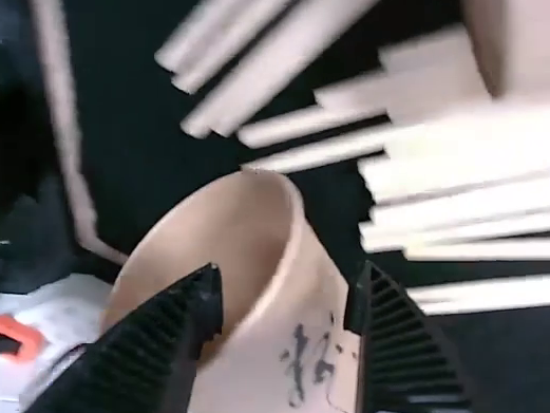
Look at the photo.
**Question:** If you measured straight from the surface at (x=303, y=90) to the surface at (x=193, y=16) with a ruler, what would you get, in cm? Answer in JSON.
**Answer:** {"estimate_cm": 4.1}

**Question:** If you measured straight from the surface at (x=506, y=327) to the surface at (x=359, y=134) with a ruler, what would you get, in cm? Answer in JSON.
**Answer:** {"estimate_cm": 11.0}

**Question:** If you measured straight from the surface at (x=53, y=191) to the surface at (x=77, y=262) with a ruler, what would you get, in cm? Answer in JSON.
**Answer:** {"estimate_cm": 3.3}

